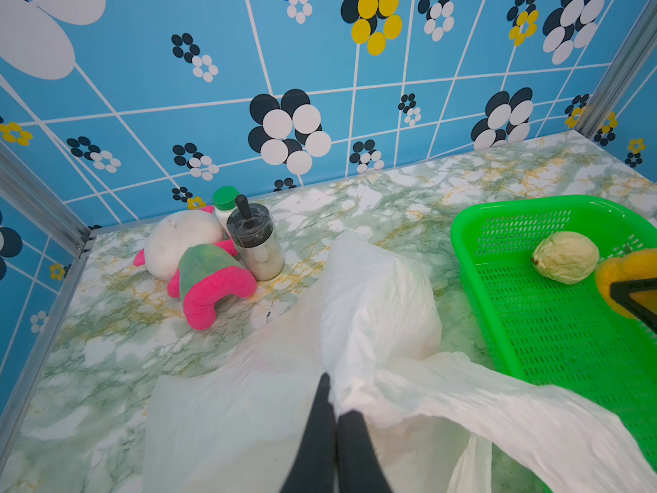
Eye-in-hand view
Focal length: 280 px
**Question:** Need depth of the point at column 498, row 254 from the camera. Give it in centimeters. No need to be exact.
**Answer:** 44 cm

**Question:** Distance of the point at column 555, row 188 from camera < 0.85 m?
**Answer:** Yes

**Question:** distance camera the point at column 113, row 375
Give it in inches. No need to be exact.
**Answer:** 16 in

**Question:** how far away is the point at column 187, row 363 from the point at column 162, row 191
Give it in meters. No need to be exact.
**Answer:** 0.34 m

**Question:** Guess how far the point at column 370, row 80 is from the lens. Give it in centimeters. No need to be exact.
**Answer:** 50 cm

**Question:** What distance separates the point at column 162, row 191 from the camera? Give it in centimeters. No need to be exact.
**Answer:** 56 cm

